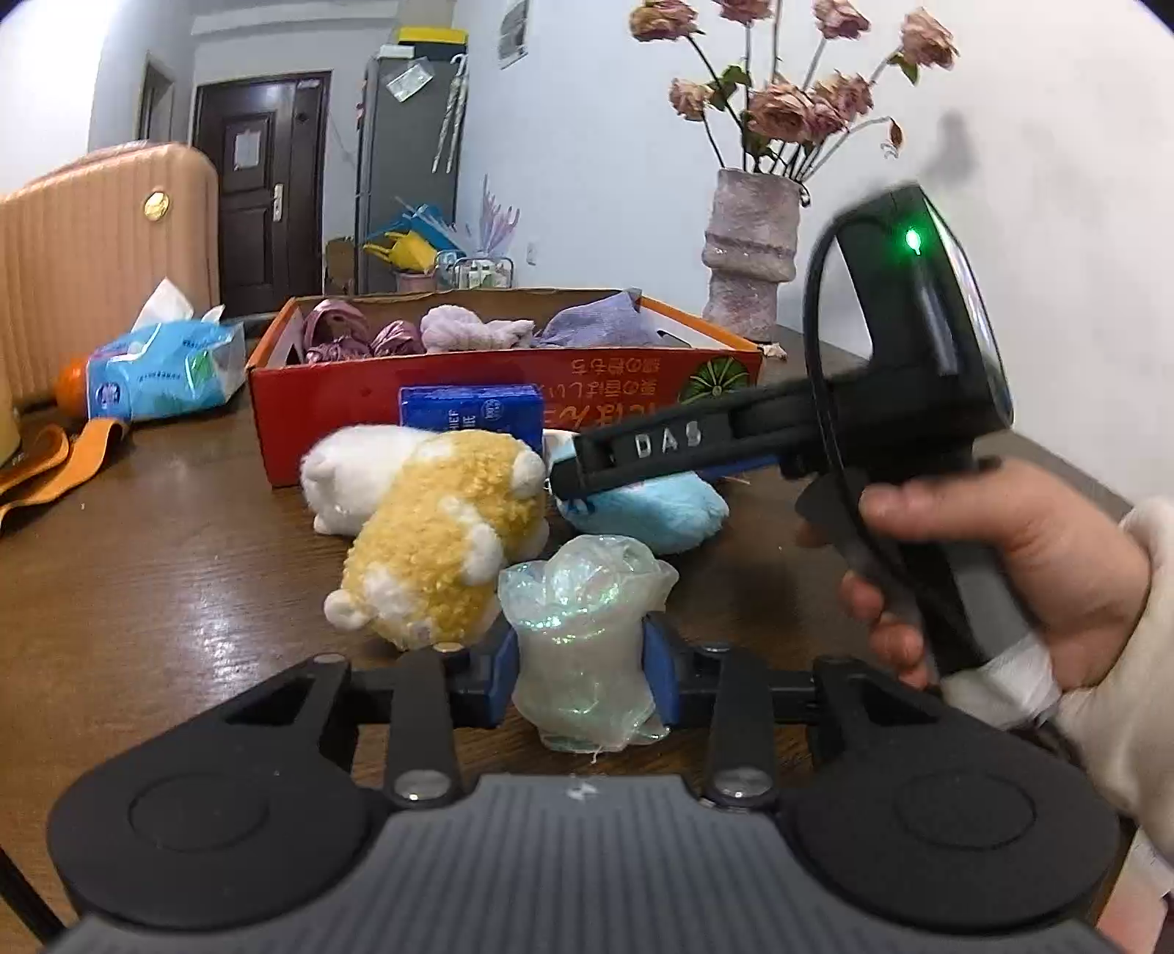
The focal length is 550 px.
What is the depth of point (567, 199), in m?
1.60
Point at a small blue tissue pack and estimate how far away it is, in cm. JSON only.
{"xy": [507, 409], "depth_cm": 27.5}
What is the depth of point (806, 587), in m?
0.25
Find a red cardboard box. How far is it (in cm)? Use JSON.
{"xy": [588, 385], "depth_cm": 32.2}
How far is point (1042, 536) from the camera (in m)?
0.11
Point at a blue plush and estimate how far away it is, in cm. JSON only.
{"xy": [679, 511], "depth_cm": 24.1}
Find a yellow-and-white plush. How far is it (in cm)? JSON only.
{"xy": [462, 511], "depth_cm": 18.3}
